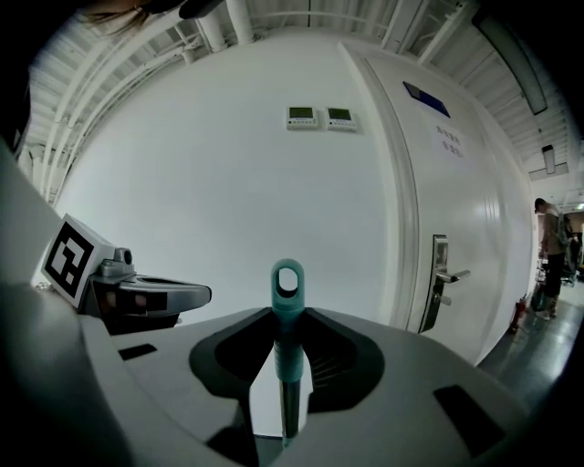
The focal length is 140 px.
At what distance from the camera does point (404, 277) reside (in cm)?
29.3

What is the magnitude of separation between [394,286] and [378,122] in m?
0.464

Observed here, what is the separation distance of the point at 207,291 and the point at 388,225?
40.7 cm

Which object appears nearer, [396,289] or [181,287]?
[181,287]

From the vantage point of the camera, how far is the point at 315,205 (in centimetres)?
32.6

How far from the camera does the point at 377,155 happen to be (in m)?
0.319

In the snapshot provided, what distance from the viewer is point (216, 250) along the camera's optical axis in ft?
1.087

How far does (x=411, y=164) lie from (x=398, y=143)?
0.251ft

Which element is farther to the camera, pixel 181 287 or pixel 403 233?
pixel 403 233

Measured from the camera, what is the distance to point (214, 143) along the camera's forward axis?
0.336 metres

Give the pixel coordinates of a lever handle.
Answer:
(450, 276)

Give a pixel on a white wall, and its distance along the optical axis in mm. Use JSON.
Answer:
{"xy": [227, 182], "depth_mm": 333}

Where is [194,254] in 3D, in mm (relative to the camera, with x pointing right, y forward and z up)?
(-265, 333, -51)

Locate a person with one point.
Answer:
(550,246)

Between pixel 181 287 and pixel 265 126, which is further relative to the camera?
pixel 265 126

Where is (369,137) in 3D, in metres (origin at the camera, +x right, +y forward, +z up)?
(0.227, 0.320, 0.287)

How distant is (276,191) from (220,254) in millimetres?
217

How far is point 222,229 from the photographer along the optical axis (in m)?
0.332

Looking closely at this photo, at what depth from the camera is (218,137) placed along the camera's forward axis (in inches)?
13.25

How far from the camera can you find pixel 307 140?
327mm
